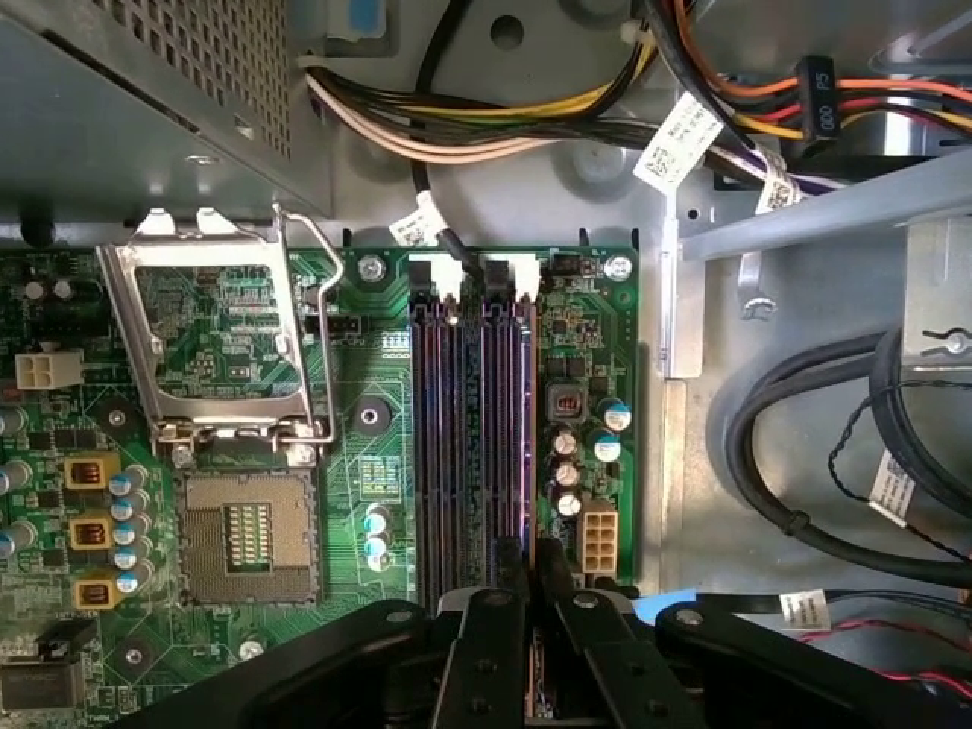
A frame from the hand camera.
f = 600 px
Q: If an object sitting exactly at the photo's centre swapped places with the open processor socket, which way would the open processor socket move, right or left?
A: right
Q: After a horizontal flip of the picture, would the ram sit further to the right or left than the metal bracket?
A: right
Q: Trimming the picture from its right side, which would disappear sooner: the ram or the open processor socket?
A: the ram
Q: If the camera's view of one object were obstructed by the other after lining them up, which would be getting obstructed, the open processor socket or the metal bracket?
A: the open processor socket
